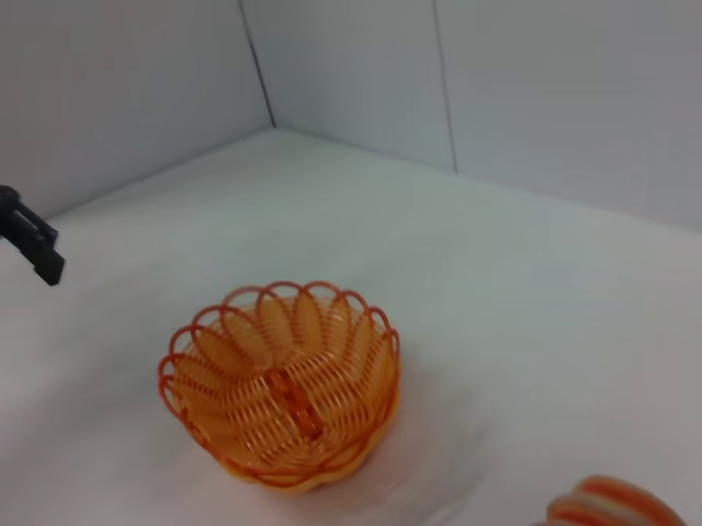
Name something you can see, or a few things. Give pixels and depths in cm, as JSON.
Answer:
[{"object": "bread", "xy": [609, 506], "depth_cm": 26.7}, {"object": "basket", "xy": [281, 399], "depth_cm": 40.4}]

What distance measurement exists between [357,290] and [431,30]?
25.9 cm

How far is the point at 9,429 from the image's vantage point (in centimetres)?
46.6

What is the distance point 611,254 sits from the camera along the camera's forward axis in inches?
19.15

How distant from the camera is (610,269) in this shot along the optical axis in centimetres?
47.1

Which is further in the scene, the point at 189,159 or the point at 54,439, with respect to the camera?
the point at 189,159

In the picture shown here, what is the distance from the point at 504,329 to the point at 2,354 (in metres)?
0.413

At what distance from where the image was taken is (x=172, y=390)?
1.278ft

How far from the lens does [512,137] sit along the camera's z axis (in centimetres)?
58.4

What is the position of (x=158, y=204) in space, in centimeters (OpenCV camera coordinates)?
(-24.0, -7.3, 80.3)

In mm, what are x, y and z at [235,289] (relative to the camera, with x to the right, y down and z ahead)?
(-105, 22, 566)

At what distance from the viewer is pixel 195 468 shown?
389 mm

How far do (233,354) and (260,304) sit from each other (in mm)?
40

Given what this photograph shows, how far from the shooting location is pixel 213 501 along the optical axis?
1.191 feet

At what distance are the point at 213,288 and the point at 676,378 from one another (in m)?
0.370

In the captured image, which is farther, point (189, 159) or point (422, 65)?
point (189, 159)

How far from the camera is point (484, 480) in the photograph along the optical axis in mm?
335

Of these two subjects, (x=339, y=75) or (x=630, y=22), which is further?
(x=339, y=75)
